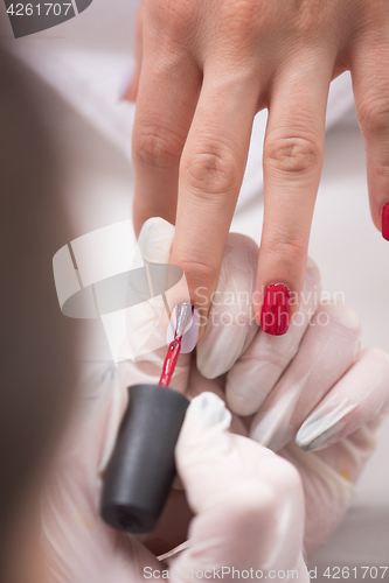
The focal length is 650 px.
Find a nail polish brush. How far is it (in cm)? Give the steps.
Location: (147, 444)
Endpoints: (124, 528), (185, 302)
Size in the image = √((185 − 124)² + (528 − 302)²) = 234 px
Real size ≈ 5.8 cm
Distance from the camera = focal length × real size ÷ size in the image = 650 × 5.8 ÷ 234 = 16.1 cm
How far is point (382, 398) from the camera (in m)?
0.221
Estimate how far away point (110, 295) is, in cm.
22.0
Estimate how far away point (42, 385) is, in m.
0.169
